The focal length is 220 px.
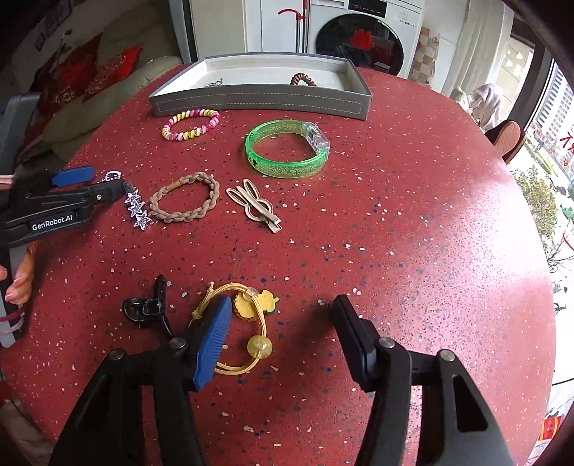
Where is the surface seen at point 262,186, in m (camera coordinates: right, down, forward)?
(-0.015, -0.047, 0.172)

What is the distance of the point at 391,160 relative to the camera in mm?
194

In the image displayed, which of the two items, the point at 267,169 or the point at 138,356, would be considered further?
the point at 267,169

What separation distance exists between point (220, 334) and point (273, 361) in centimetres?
3.9

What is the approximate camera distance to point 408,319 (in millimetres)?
121

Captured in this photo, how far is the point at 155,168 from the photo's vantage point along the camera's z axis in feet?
0.62

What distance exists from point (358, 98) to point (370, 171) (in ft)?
0.34

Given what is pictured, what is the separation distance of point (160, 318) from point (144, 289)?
3.6cm

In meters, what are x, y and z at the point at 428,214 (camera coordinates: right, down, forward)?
(0.129, -0.027, 0.162)

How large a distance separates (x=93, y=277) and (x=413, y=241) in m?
0.26

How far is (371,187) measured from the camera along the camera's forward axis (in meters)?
0.17

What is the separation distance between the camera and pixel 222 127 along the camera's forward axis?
0.713 feet

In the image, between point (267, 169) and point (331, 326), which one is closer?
point (331, 326)

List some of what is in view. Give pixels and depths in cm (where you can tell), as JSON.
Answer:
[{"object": "yellow hair tie", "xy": [248, 322]}, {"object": "beige bunny clip", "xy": [252, 204], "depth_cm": 15.9}, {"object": "braided brown tie", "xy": [184, 200]}, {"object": "green bangle", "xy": [287, 149]}]

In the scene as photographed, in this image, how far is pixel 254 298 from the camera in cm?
11.9

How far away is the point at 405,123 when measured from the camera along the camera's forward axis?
0.24 metres

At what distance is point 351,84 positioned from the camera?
11.02 inches

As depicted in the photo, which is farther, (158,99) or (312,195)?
(158,99)
